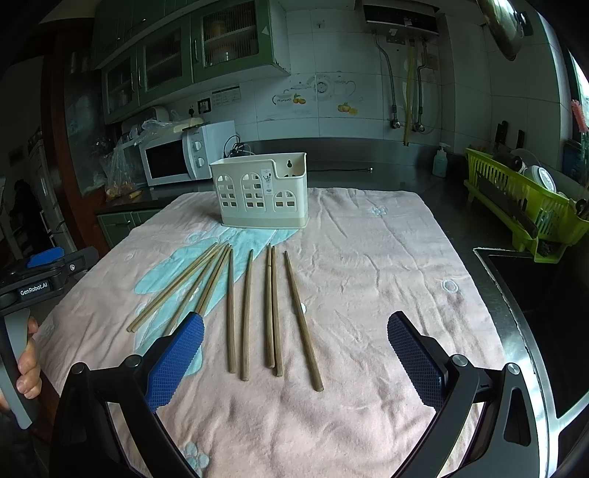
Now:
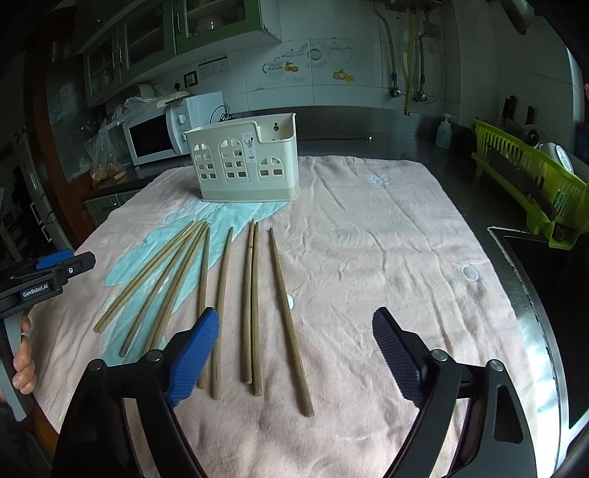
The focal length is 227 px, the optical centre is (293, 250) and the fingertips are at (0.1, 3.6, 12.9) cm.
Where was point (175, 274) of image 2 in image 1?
[205, 286]
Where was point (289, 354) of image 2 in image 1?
[304, 346]
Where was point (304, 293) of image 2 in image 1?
[314, 302]
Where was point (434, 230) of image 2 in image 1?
[421, 253]
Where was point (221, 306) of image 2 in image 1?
[247, 311]
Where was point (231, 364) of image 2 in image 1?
[257, 355]
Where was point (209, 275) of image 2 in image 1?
[235, 287]
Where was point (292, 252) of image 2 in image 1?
[303, 271]
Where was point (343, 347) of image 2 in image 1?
[345, 341]
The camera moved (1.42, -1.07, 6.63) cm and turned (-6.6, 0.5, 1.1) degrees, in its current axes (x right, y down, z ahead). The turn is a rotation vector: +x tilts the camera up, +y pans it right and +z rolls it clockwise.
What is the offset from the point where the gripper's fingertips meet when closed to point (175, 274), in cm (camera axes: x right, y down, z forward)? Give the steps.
Same point in image 1: (205, 286)
Lens distortion: too large to triangulate
Depth by eye ≈ 26.5 cm
Right of the camera ≈ -15.3 cm
Down from the camera ≈ 3.2 cm
From the fingertips = (right, down, depth) − fingertips = (-15.3, 3.2, 26.5) − (0.1, 3.6, 12.9) = (-15.4, -0.4, 13.6) cm
Between the fingers? no
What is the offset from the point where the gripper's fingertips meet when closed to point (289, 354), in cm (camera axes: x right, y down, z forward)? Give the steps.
Same point in image 1: (304, 346)
Lens distortion: small
With the camera's turn undone = (304, 346) rotated by (6.6, -0.5, -1.1) degrees = (303, 316)
Parallax in y = 316 − 354 = -38 px
Pixels from centre = 316 − 250 = 66 px
Depth = (focal length × move down − pixels from centre × move ahead) ÷ parallax = (227 × (-1.07) − 66 × 6.63) ÷ (-38) = (-242.89 − 437.58) ÷ (-38) = -680.47 ÷ (-38) = 17.9 cm
Right of the camera ≈ -0.3 cm
Down from the camera ≈ 8.8 cm
From the fingertips = (right, down, depth) − fingertips = (-0.3, 8.8, 17.9) − (0.1, 3.6, 12.9) = (-0.4, 5.2, 5.0) cm
Between the fingers? no
